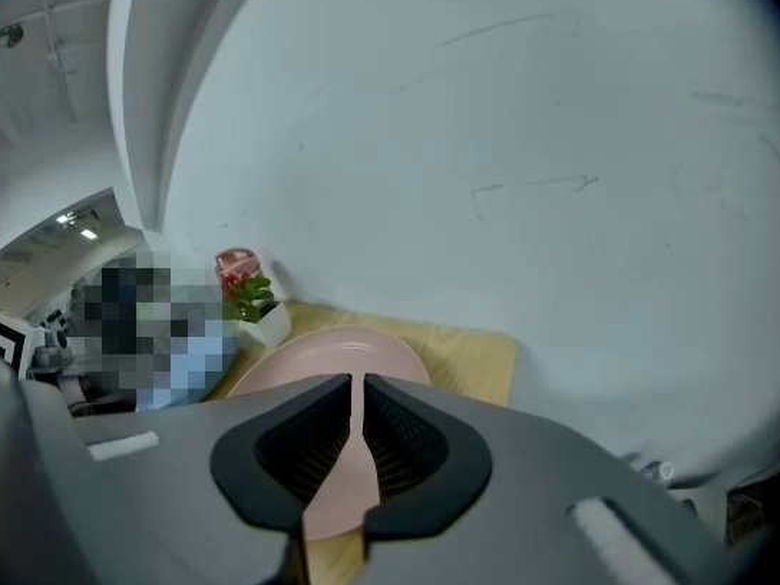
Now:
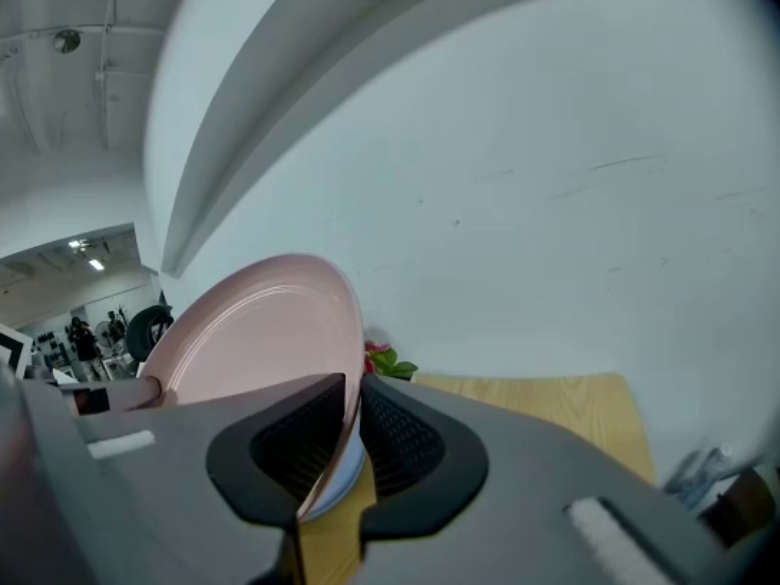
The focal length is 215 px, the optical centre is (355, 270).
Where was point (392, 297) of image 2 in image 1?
[276, 229]
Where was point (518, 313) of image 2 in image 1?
[373, 242]
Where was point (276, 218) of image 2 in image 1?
[199, 164]
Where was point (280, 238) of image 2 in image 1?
[205, 182]
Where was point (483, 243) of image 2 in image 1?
[326, 162]
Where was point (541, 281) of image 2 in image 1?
[389, 203]
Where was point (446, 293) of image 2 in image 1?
[310, 221]
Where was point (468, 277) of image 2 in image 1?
[321, 203]
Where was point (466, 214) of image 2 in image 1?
[308, 133]
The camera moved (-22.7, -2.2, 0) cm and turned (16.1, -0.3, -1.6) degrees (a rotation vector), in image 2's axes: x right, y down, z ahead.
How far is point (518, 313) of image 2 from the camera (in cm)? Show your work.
In image 1: (373, 242)
Lens distortion: too large to triangulate
Depth by eye ≈ 28.5 cm
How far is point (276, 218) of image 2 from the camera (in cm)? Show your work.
In image 1: (199, 164)
Lens distortion: too large to triangulate
Depth by eye ≈ 59.4 cm
